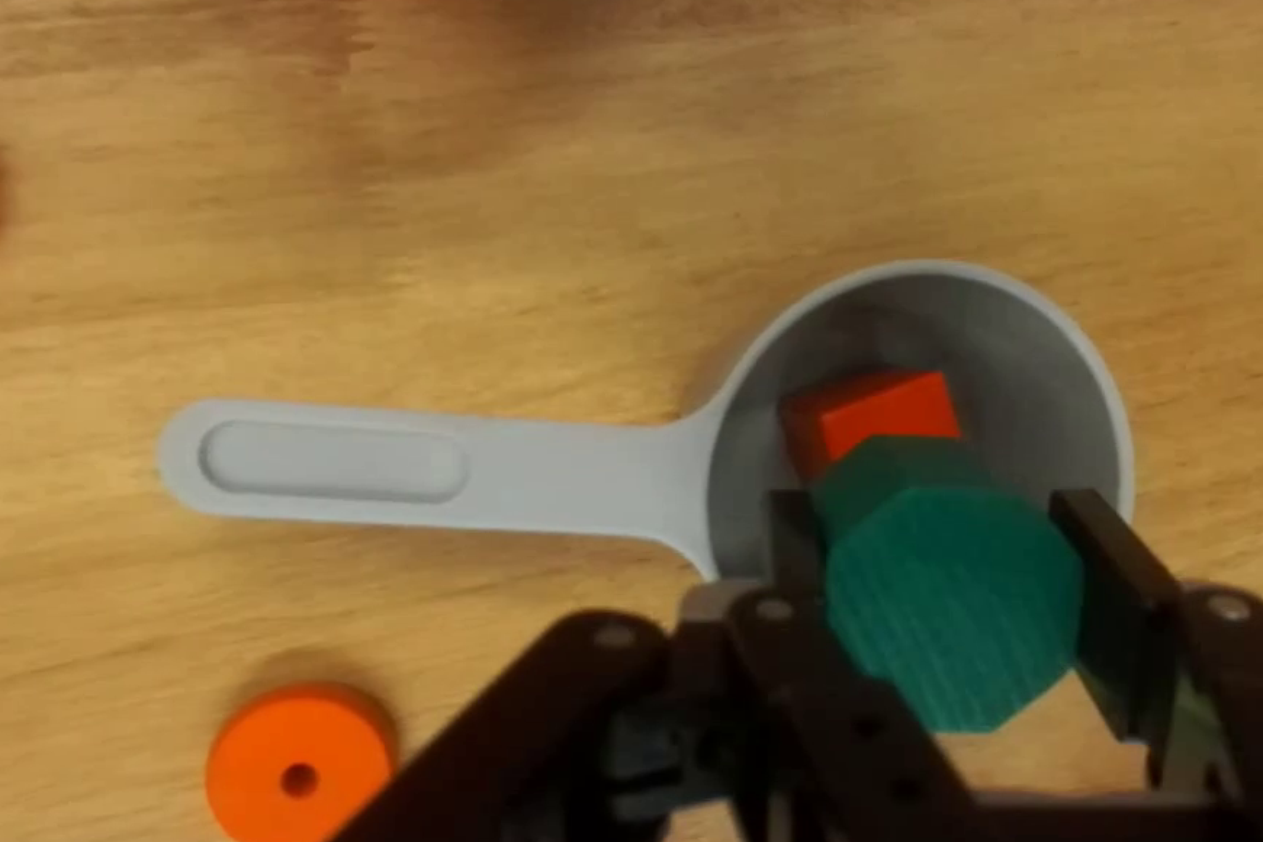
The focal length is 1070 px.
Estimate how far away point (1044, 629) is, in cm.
15.2
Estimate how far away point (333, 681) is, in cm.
22.9
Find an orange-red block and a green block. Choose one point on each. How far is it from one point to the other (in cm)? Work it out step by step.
Orange-red block: pixel (892, 411), depth ≈ 21.5 cm
Green block: pixel (951, 591), depth ≈ 15.1 cm
Offset in the image plane ≈ 2.7 cm
Depth offset = 21.5 - 15.1 = 6.4 cm
Distance = sqrt(offset in the image plane^2 + depth offset^2) = sqrt(2.7^2 + 6.4^2) = 6.9 cm
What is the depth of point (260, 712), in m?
0.22
